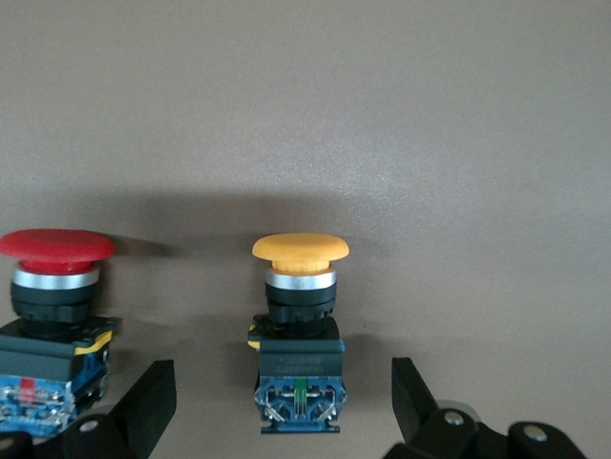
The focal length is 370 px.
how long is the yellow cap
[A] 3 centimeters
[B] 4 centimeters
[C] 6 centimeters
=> B
